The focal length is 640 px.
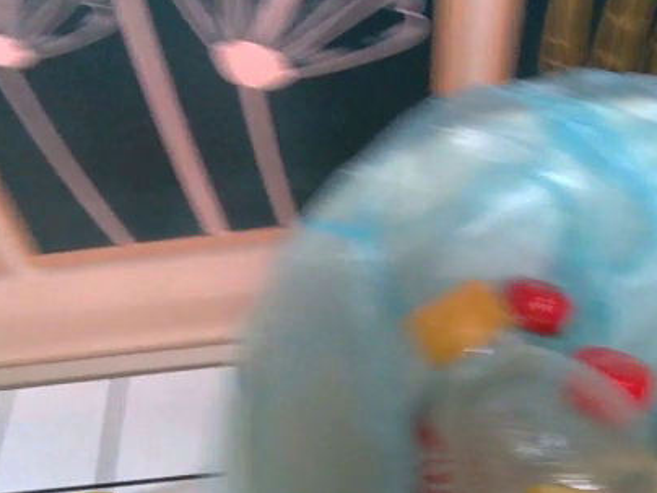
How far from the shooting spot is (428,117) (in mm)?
254

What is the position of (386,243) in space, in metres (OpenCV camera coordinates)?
(0.020, -0.001, 0.231)

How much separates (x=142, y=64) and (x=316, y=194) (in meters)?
0.151

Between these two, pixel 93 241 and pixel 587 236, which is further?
pixel 93 241

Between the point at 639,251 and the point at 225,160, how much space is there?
0.874ft

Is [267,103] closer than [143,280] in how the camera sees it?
Yes

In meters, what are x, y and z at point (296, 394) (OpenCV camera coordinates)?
(-0.010, 0.044, 0.190)

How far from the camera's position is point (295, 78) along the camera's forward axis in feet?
1.340

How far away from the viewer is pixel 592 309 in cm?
31.0

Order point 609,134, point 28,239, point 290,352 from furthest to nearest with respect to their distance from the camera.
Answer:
point 28,239
point 609,134
point 290,352

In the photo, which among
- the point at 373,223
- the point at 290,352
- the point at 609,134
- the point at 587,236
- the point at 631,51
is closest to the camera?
the point at 290,352

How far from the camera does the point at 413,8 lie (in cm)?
38.4

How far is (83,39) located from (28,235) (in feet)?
0.559

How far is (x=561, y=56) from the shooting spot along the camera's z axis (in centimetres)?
41.5

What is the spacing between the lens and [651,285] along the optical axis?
0.988ft

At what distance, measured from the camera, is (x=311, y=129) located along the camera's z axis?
43.5 cm

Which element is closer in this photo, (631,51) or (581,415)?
(581,415)

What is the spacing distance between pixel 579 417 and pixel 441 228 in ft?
0.302

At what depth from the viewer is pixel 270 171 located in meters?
0.456

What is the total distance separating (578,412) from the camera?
0.648 feet

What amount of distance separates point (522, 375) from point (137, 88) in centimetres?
30.2

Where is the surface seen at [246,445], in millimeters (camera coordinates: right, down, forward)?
(-21, 51, 162)

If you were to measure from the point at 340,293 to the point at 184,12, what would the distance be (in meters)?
0.233
